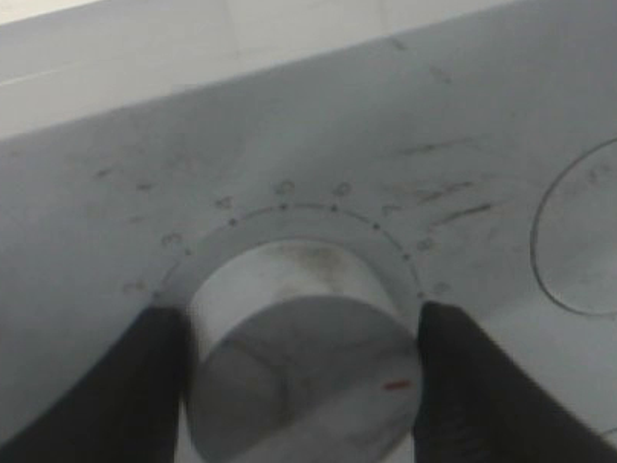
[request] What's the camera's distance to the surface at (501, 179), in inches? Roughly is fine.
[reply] 5 in
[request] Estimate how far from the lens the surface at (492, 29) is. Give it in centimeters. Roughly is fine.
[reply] 12 cm
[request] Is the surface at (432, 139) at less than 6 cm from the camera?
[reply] no
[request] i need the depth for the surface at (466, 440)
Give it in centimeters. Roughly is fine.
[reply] 9 cm
